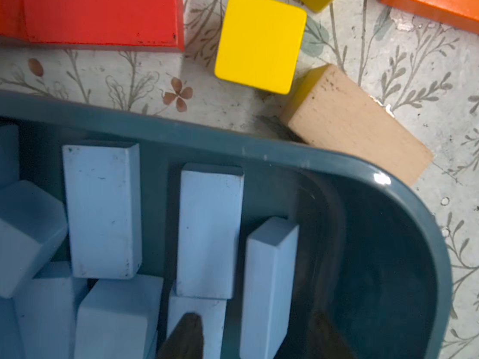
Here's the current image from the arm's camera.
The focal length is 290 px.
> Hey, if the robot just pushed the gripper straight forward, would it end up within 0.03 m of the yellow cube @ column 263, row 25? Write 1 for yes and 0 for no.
0
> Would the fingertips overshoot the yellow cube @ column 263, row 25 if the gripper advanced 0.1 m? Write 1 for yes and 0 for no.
1
